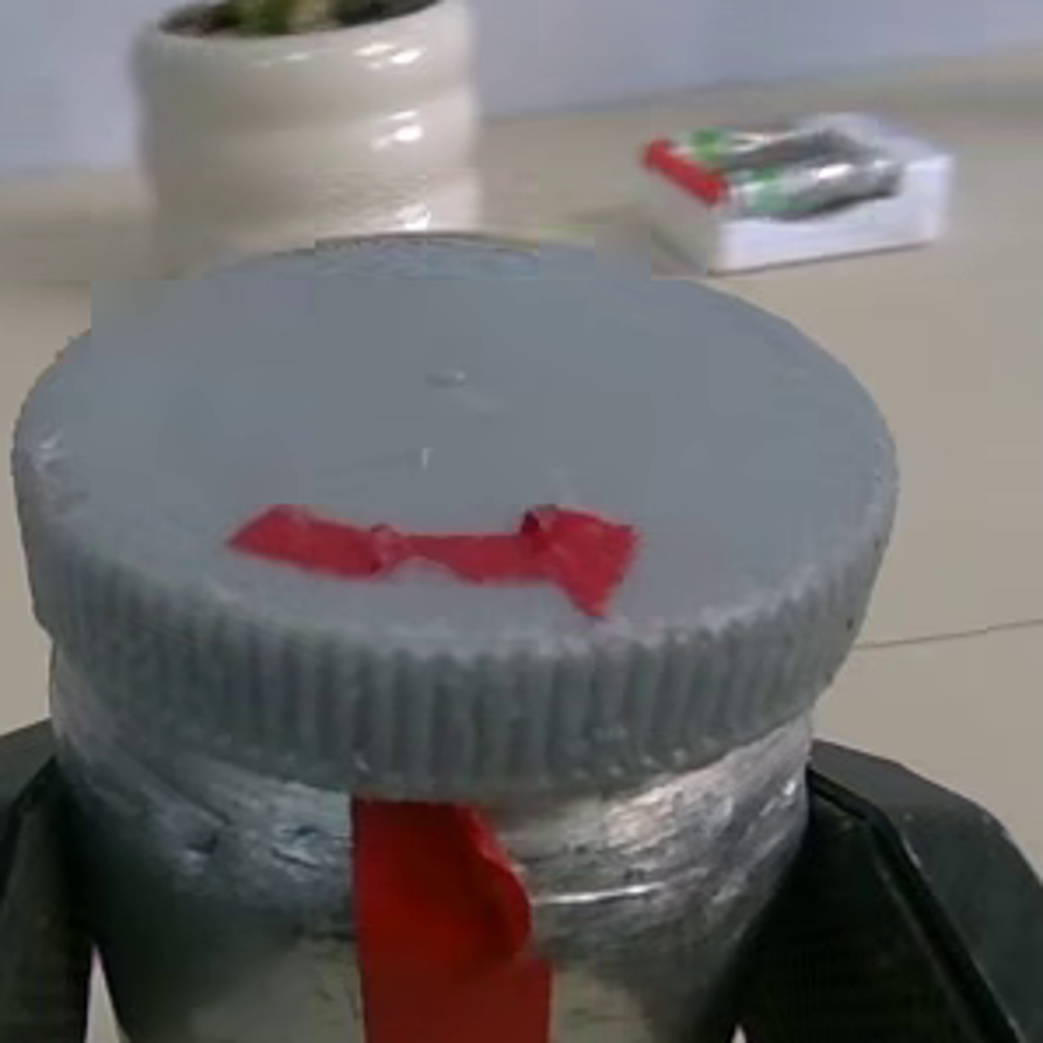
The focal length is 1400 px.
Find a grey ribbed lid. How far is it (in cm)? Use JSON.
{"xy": [421, 383], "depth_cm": 7.9}
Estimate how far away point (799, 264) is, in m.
0.38
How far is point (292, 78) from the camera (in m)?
0.37
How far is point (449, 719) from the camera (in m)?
0.06
